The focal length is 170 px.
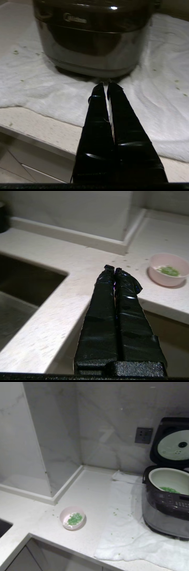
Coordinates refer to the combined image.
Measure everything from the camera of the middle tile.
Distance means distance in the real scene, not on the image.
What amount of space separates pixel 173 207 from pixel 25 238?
2.261 feet

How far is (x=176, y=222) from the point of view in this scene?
2.742ft

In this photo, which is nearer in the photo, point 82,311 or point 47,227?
point 82,311

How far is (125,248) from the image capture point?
582 mm

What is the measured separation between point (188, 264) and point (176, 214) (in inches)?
18.09

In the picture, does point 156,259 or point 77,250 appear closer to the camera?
point 156,259

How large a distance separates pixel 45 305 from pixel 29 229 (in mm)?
414

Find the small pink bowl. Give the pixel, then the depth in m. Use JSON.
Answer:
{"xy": [169, 269], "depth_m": 0.535}

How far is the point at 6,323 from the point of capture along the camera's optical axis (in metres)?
0.62

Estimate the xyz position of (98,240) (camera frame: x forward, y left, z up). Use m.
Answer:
(0.603, -0.015, 0.156)

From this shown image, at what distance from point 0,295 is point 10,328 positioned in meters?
0.18

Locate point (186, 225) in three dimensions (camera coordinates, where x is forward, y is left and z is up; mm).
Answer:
(819, -438, 286)

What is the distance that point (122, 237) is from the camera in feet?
1.89

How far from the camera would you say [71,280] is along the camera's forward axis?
0.49m

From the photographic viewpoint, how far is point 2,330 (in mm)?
600

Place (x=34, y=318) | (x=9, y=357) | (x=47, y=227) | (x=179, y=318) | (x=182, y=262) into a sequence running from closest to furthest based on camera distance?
(x=9, y=357)
(x=34, y=318)
(x=179, y=318)
(x=182, y=262)
(x=47, y=227)

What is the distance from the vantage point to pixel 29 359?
1.031 ft

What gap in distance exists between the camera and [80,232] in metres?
0.62
